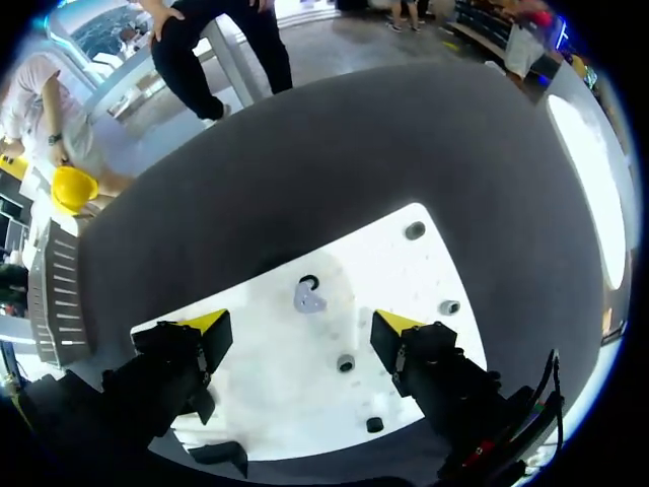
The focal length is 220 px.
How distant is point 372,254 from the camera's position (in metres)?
0.139

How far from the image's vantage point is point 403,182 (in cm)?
15.4

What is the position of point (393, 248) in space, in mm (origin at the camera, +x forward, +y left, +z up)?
(138, -56, -7)

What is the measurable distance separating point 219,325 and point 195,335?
0.069 ft

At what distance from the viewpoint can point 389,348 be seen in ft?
0.267

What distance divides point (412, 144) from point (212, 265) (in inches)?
7.77

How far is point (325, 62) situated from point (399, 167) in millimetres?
1584

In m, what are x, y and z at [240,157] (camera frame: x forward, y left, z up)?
(0.182, 0.066, 0.074)

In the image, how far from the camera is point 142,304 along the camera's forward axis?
16.0 centimetres

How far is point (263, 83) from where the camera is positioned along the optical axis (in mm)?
1114

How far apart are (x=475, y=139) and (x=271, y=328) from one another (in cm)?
25.2

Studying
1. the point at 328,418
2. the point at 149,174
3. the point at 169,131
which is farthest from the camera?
the point at 169,131

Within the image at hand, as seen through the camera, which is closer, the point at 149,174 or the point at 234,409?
the point at 234,409

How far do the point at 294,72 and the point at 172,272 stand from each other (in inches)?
61.57

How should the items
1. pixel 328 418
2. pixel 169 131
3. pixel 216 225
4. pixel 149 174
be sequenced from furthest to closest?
1. pixel 169 131
2. pixel 149 174
3. pixel 216 225
4. pixel 328 418

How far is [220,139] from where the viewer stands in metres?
0.194

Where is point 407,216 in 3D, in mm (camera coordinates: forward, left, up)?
(143, -68, 15)

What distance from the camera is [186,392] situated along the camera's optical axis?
52 millimetres

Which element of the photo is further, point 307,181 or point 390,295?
point 307,181

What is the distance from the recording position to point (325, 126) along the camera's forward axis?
178 millimetres

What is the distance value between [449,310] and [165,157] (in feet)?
1.056

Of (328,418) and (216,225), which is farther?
(216,225)

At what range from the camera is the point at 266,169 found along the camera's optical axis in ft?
0.571
